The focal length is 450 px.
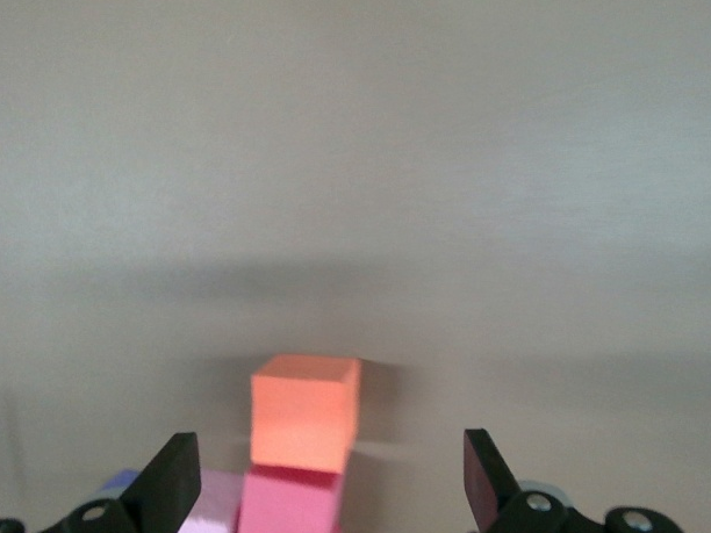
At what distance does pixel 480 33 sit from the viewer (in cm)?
31.0

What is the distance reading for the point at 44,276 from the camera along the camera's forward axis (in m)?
0.375

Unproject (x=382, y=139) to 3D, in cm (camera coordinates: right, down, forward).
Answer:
(2.0, -9.1, 32.5)

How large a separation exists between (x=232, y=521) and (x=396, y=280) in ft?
0.658

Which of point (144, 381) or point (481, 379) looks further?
point (144, 381)

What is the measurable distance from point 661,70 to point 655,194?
0.269 feet

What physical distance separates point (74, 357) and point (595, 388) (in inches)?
16.25

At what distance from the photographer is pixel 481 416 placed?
33.0 centimetres

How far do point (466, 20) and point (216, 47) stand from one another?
18.2 centimetres

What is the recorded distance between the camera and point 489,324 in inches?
12.78

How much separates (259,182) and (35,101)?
19.7 cm

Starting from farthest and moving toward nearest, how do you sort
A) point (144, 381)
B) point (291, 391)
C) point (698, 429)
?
point (144, 381)
point (698, 429)
point (291, 391)

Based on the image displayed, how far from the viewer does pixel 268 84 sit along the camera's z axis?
0.334 m

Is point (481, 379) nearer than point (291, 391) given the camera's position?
No

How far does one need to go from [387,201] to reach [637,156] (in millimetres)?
173

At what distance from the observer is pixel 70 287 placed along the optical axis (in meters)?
0.372

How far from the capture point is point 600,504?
0.322 metres

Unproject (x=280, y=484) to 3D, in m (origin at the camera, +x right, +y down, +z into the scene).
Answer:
(-0.049, 0.142, 0.289)

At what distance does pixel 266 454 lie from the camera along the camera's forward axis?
11.27 inches

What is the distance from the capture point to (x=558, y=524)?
0.095m

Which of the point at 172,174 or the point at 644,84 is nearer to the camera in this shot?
the point at 644,84

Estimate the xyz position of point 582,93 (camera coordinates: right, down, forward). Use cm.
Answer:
(15.5, -11.8, 30.3)

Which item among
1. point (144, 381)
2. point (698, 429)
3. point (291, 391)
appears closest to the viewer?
point (291, 391)
